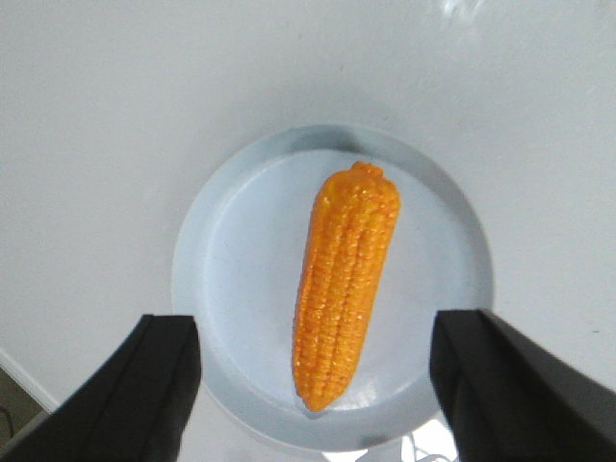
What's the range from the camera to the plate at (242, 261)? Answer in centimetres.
29.8

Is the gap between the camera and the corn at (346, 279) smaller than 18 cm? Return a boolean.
False

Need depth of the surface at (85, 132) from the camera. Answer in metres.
0.318

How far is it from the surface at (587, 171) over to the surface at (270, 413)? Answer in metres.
0.230

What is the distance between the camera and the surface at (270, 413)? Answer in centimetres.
29.0

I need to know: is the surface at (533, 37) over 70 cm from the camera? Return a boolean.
False

